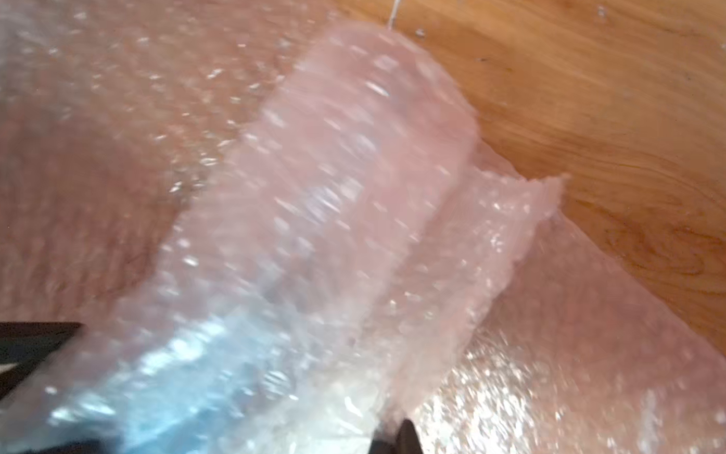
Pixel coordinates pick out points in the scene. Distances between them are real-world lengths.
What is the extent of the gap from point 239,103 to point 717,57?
220mm

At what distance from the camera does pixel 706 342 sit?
0.140 meters

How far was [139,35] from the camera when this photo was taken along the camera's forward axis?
0.172 metres

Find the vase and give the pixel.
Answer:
(188, 370)

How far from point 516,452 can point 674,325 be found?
0.290ft

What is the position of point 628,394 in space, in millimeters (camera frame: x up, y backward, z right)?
(-70, -142, 119)

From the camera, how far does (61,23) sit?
176 millimetres

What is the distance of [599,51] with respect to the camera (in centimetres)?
15.4

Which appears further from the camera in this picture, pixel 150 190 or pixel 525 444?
pixel 150 190

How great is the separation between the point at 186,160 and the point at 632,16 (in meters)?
0.212

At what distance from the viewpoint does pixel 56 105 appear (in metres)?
0.174

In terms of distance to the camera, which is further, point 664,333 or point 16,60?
point 16,60

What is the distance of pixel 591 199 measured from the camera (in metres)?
0.150

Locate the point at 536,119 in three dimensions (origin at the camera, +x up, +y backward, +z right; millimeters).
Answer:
(46, -154, 79)

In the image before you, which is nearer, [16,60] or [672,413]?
[672,413]

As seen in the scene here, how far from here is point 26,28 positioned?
0.178 metres

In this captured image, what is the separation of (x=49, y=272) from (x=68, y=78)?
0.082m

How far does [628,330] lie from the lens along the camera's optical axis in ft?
0.473
